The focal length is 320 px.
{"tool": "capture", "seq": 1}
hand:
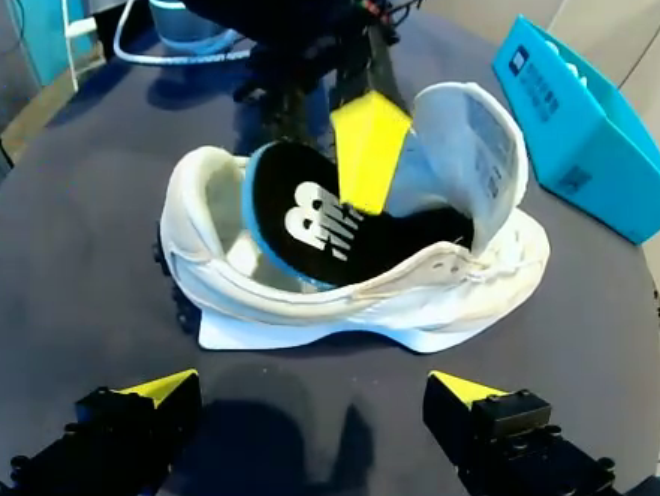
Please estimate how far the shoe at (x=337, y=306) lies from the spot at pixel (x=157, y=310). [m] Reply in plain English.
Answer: From the shoe at (x=337, y=306) to the spot at pixel (x=157, y=310) it is 0.140 meters.
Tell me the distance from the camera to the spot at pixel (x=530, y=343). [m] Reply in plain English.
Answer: The estimated depth of the spot at pixel (x=530, y=343) from the camera is 0.237 meters.
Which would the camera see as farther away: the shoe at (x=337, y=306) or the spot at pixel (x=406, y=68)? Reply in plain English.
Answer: Of the shoe at (x=337, y=306) and the spot at pixel (x=406, y=68), the camera is farther from the spot at pixel (x=406, y=68).
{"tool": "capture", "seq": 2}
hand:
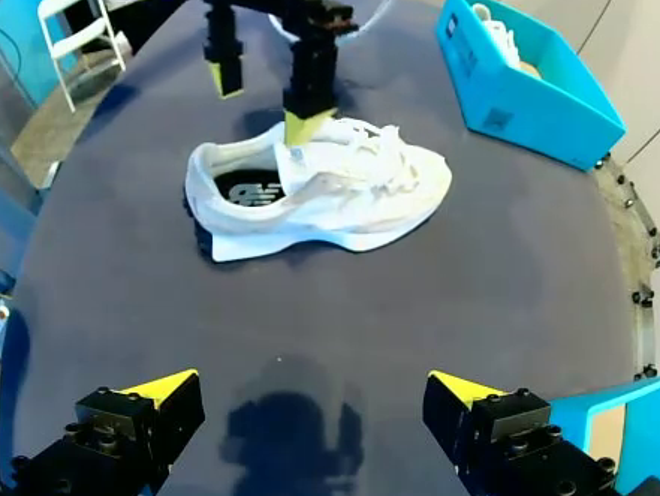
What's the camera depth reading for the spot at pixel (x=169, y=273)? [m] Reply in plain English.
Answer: The camera is separated from the spot at pixel (x=169, y=273) by 0.314 meters.
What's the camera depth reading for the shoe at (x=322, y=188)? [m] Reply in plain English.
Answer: The camera sees the shoe at (x=322, y=188) at a depth of 0.253 meters.
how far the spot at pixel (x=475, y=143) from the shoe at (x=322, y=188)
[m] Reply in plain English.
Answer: The Euclidean distance from the spot at pixel (x=475, y=143) to the shoe at (x=322, y=188) measures 0.323 meters.
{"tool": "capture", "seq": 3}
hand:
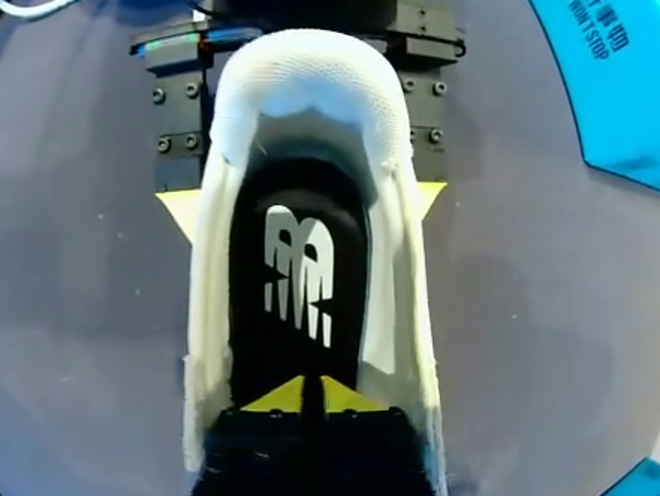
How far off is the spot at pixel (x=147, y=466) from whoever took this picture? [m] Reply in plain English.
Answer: The scene depth at the spot at pixel (x=147, y=466) is 0.154 meters.
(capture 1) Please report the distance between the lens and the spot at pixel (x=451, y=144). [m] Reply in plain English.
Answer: Relative to the camera, the spot at pixel (x=451, y=144) sits at a depth of 0.137 meters.
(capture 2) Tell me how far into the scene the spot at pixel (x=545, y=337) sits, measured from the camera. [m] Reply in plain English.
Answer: From where the picture was taken, the spot at pixel (x=545, y=337) is about 0.327 meters away.
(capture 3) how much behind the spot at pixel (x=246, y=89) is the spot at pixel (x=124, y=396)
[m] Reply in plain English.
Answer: The distance from the camera to the spot at pixel (x=124, y=396) minus the distance to the spot at pixel (x=246, y=89) comes out to 0.097 meters.
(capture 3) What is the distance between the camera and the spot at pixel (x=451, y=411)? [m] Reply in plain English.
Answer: The camera's distance to the spot at pixel (x=451, y=411) comes out to 0.177 meters.
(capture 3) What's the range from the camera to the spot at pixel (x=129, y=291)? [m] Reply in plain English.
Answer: The spot at pixel (x=129, y=291) appears at a camera distance of 0.159 meters.
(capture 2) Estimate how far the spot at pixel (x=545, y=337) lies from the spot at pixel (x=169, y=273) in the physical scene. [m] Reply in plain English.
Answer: The spot at pixel (x=169, y=273) and the spot at pixel (x=545, y=337) are 0.464 meters apart.
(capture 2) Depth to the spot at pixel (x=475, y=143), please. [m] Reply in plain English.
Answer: Measured from the camera, the spot at pixel (x=475, y=143) is 0.441 meters away.
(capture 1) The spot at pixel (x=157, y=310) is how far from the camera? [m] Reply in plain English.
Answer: The spot at pixel (x=157, y=310) lies at roughly 0.195 meters from the camera.
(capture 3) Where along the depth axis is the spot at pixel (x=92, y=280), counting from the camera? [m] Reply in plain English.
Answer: Looking through the camera, the spot at pixel (x=92, y=280) is about 0.156 meters away.
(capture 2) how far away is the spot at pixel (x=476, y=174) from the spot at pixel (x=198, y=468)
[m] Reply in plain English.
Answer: The straight-line distance between the spot at pixel (x=198, y=468) and the spot at pixel (x=476, y=174) is 0.504 meters.
